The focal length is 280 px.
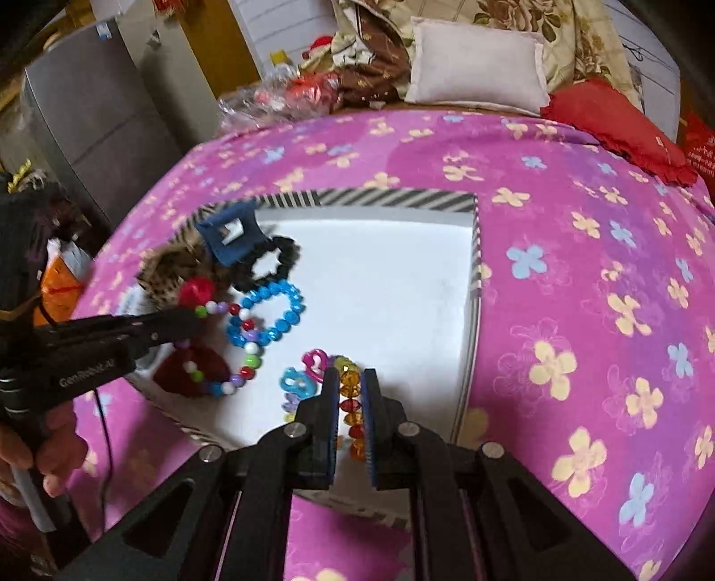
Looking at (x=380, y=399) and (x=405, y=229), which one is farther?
(x=405, y=229)

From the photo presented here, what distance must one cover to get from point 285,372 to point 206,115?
1651 millimetres

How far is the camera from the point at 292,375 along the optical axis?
172 millimetres

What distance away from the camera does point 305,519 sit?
0.121 metres

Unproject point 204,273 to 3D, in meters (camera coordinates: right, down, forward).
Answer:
(-0.134, -0.031, 0.235)

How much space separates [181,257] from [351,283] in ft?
0.603

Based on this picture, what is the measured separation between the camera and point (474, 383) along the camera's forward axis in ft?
0.475

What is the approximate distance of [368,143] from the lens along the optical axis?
1.219ft

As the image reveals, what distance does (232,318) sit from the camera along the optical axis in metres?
0.207

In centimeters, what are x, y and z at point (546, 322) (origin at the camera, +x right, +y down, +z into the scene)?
(13.8, 1.1, 15.0)

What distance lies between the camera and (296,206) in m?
0.265

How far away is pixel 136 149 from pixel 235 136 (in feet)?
2.443

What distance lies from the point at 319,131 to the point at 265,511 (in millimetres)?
594

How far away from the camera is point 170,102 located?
3.463ft

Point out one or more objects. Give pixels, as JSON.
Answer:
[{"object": "grey cabinet", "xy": [90, 111]}]

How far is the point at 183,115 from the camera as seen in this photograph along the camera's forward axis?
1.143 metres

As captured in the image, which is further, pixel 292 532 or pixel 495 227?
pixel 495 227

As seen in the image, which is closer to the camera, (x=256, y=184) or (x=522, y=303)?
(x=522, y=303)
